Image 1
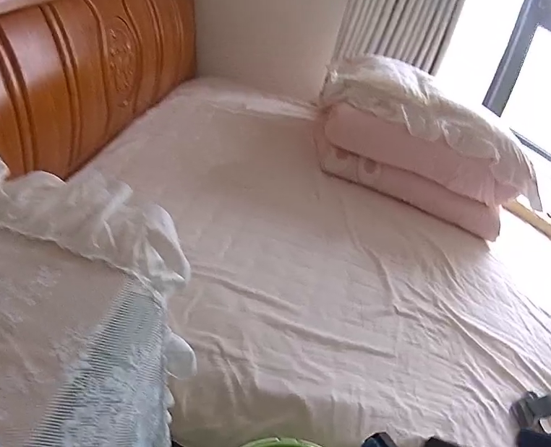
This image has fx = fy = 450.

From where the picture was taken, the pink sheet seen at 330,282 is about nine hundred fifty-five millimetres away.
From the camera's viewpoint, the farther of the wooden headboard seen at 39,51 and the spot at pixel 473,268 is the spot at pixel 473,268.
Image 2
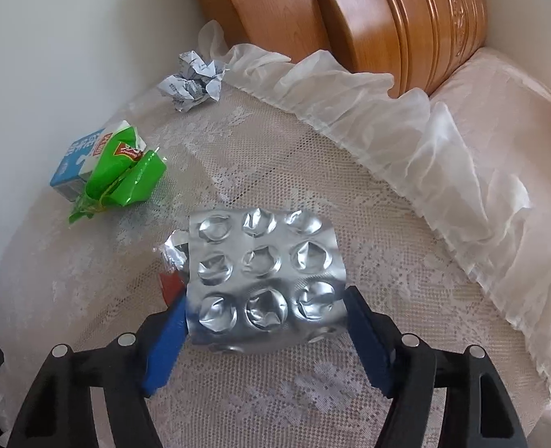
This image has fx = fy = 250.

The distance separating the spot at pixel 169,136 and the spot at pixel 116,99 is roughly one hundred eighty-four millimetres.
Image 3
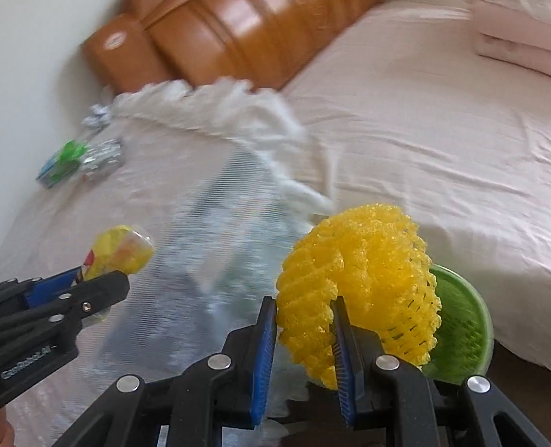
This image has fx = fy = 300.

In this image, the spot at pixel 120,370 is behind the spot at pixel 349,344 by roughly two hundred millimetres.
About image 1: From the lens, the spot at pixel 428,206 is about one thousand three hundred sixty-two millimetres away.
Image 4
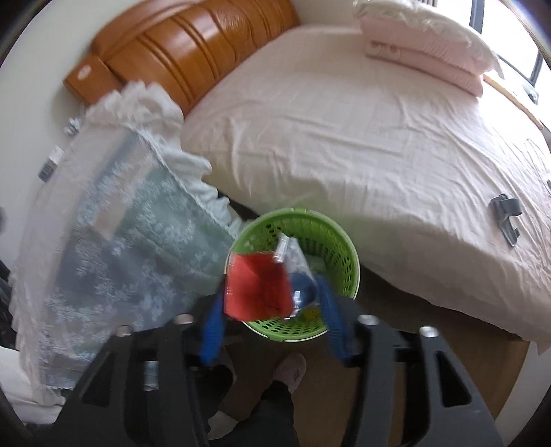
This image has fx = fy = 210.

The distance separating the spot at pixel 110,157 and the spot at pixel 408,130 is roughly seven hundred thirty-one millimetres.
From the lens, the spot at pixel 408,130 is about five hundred four millimetres away.
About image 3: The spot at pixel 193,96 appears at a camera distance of four hundred thirty-five millimetres.
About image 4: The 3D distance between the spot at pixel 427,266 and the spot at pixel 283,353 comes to seven hundred one millimetres.
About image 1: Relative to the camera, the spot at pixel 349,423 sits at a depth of six hundred sixty-five millimetres.
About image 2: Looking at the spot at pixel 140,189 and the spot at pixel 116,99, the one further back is the spot at pixel 116,99.
